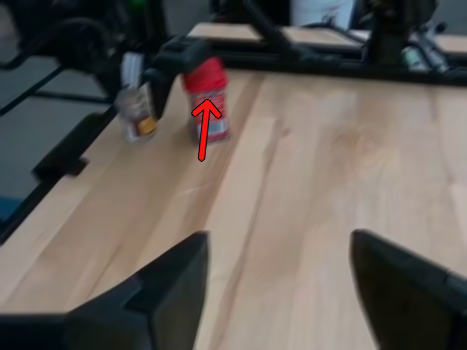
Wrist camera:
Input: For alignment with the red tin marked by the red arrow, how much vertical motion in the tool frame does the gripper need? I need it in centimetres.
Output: up by 1.5
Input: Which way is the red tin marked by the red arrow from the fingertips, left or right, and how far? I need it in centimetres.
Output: left by 5.5
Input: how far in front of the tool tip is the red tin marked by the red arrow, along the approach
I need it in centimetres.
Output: 28.2
